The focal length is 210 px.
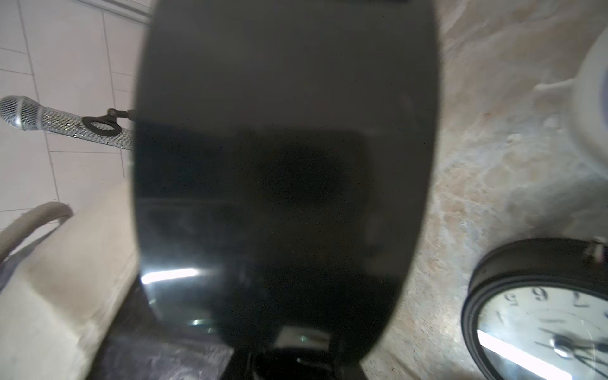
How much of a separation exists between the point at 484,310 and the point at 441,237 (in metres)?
0.06

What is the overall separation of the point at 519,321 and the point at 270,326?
0.15 metres

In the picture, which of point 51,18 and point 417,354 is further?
point 51,18

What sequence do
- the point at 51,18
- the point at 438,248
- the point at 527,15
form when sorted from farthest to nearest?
the point at 51,18
the point at 438,248
the point at 527,15

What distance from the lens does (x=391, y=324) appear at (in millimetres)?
221

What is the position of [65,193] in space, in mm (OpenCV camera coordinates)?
(-568, -16, 523)

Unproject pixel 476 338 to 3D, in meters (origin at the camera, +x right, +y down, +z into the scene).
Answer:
(0.114, 0.081, 0.133)

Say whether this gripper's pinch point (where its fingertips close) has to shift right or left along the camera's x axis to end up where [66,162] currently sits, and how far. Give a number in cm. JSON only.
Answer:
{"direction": "left", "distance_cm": 55.6}

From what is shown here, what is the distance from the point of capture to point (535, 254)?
12.5cm

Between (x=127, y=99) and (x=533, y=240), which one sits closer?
(x=533, y=240)

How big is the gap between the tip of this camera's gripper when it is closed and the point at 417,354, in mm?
181

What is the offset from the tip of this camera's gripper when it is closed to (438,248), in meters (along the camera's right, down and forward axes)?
(0.121, -0.012, 0.086)

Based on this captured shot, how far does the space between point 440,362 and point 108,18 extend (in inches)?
33.55

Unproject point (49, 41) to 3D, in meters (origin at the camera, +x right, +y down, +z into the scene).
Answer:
(-0.532, -0.321, 0.460)

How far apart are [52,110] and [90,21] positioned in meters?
0.28

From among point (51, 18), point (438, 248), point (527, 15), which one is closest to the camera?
point (527, 15)

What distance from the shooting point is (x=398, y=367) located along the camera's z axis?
0.22 m

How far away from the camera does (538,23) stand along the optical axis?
4.99 inches

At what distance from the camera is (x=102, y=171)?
563 mm

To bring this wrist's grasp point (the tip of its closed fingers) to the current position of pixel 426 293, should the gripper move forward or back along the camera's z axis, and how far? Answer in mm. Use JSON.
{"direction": "forward", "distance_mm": 97}

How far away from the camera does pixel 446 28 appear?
6.26 inches

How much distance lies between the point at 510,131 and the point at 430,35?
87mm

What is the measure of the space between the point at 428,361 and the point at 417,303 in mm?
50

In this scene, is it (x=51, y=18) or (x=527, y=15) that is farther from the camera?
(x=51, y=18)

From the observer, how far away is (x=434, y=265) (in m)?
0.18

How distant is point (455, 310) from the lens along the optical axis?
6.93 inches

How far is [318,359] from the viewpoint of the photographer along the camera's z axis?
0.07 meters
